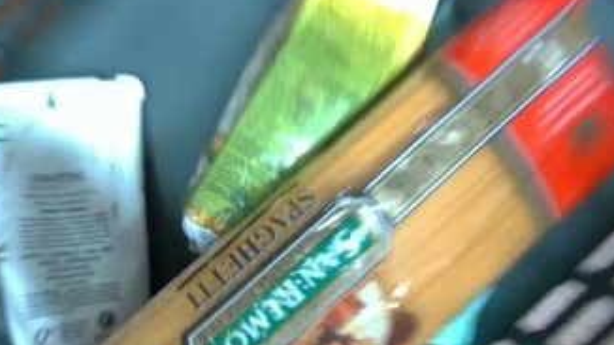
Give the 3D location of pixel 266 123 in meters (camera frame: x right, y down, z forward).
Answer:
(-0.015, -0.017, 0.224)

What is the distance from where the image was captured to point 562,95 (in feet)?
0.684

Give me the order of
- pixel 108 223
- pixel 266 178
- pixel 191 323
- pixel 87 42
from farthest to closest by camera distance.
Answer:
pixel 87 42 > pixel 108 223 > pixel 266 178 > pixel 191 323

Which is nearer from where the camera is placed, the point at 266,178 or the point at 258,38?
the point at 266,178

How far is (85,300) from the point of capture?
0.238 metres

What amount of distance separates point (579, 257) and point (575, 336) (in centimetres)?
4.6

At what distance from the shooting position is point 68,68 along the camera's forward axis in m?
0.268

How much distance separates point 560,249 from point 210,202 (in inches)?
6.27

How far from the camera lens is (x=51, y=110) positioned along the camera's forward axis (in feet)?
0.803

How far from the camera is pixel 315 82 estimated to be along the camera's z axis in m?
0.220

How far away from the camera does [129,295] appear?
0.805 feet

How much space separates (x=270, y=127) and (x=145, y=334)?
8.6cm

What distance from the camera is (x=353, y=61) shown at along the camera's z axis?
21.8 cm

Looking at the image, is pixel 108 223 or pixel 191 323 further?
pixel 108 223

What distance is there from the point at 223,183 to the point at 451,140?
3.27 inches

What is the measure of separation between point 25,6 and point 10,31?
0.012m

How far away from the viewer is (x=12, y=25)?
0.752ft

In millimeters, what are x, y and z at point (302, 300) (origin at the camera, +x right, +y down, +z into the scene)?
(-2, 41, 195)

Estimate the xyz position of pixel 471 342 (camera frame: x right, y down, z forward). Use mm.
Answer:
(73, 76, 274)

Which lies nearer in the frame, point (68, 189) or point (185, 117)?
point (68, 189)

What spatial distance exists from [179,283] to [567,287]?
16.2 centimetres

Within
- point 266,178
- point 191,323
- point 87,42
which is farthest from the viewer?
point 87,42

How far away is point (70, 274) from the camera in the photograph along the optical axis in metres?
0.238
